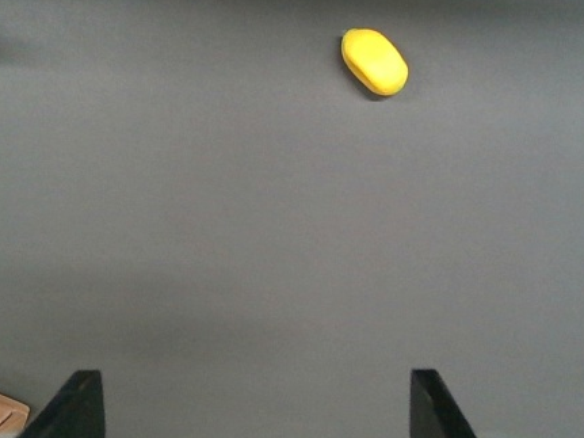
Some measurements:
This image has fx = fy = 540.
Pixel (294, 369) — depth? Use centimeters. Roughly is fine.
64 centimetres

Calculate the distance from pixel (561, 233) to pixel (427, 167). Use centimeters. Roughly is fine.
17 centimetres

Looking at this photo, what's the depth of pixel (371, 342)? Use centimeters. Roughly is fine.
64 centimetres

Estimate how far from the lens pixel (335, 317) is. Use centimeters. Roughly is fine.
63 centimetres

Find the depth of pixel (267, 220). Use centimeters. Roughly is fine.
60 centimetres

Does pixel (583, 309) lie beyond 110 centimetres of the camera? True or false?
false

